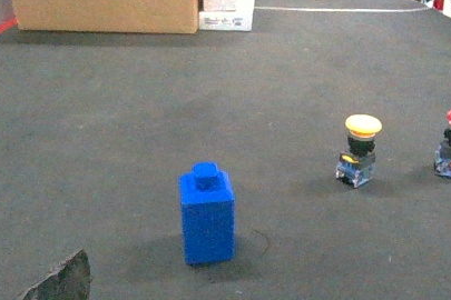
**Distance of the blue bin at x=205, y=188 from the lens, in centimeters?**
Around 39.2 centimeters

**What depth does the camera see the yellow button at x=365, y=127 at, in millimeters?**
Around 496 millimeters

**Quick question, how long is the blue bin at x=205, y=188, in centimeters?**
Around 9.3 centimeters

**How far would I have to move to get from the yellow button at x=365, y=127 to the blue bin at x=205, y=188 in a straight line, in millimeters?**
Around 209 millimeters

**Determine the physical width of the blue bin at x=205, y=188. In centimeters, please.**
Around 4.5 centimeters

